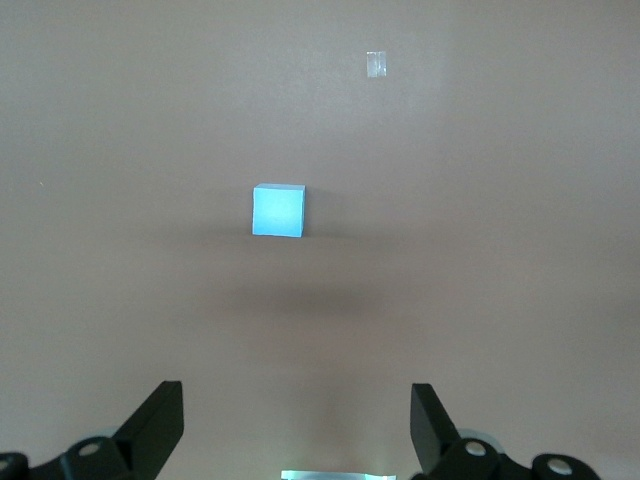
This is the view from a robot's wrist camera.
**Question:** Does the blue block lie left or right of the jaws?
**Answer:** left

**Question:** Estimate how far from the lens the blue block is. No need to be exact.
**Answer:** 50 cm

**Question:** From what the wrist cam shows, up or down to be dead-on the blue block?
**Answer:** up

